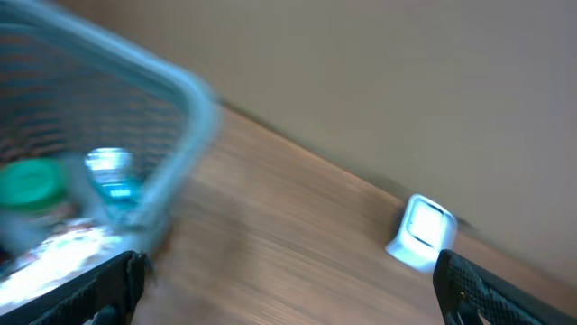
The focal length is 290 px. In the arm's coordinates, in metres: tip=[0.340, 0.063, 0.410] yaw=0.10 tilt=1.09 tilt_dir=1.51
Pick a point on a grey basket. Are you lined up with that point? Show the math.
Grey basket: at (93, 95)
Spot straight below the gripper: below the image
Gap right in the image ≈ -0.192 m
Gap up in the image ≈ 0.254 m
Image right, in the arm's axes = (cos(yaw), sin(yaw)) = (cos(0.10), sin(0.10)) = (0.995, 0.100)
Image up, in the arm's axes = (-sin(yaw), cos(yaw)) = (-0.100, 0.995)
Move = gap right · image right + gap up · image up = -0.192 · (0.995, 0.100) + 0.254 · (-0.100, 0.995) = (-0.216, 0.234) m
Target = tip + move = (0.340, 0.063) + (-0.216, 0.234) = (0.124, 0.297) m
Length of the move = √((-0.216)² + 0.234²) = 0.318 m
Lined up (within 0.02 m)? 0.318 ≥ 0.02, so no
